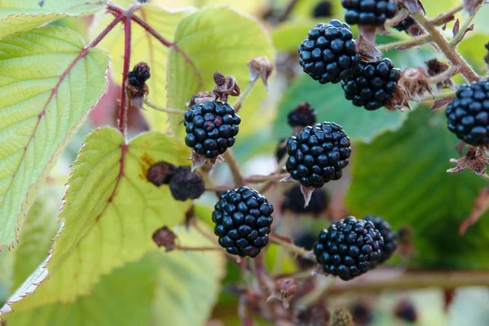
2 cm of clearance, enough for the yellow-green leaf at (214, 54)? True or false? False
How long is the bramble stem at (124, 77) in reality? 3.7 cm
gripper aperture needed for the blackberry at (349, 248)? 1.7 cm
